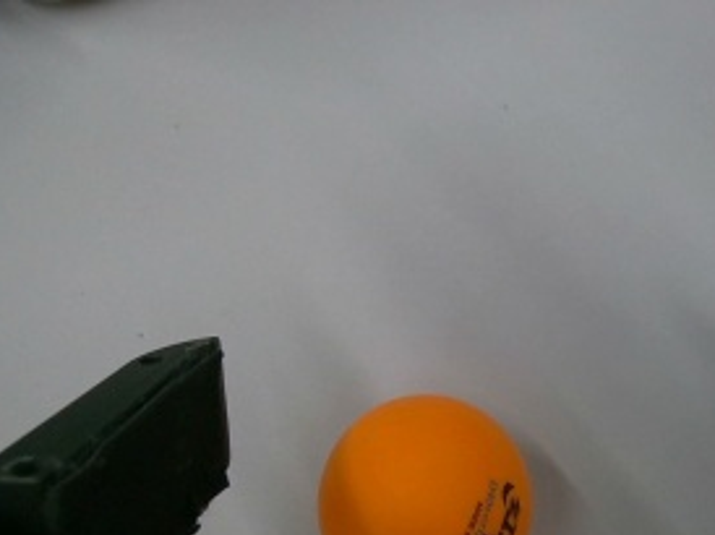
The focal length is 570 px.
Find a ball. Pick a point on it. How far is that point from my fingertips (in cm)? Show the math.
Where the fingertips would meet: at (489, 356), depth ≈ 11.2 cm
Ball: at (424, 507), depth ≈ 9.1 cm
Forward = object depth - fingertip depth = 9.1 - 11.2 = -2.1 cm
Right of the fingertips ≈ -1.2 cm
Down from the fingertips ≈ 2.3 cm
Straight-line distance = √(forward² + right² + down²) = √((-2.1)² + (-1.2)² + 2.3²) = 3.3 cm
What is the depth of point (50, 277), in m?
0.15
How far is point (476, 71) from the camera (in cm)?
18.6
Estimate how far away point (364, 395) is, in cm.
13.6
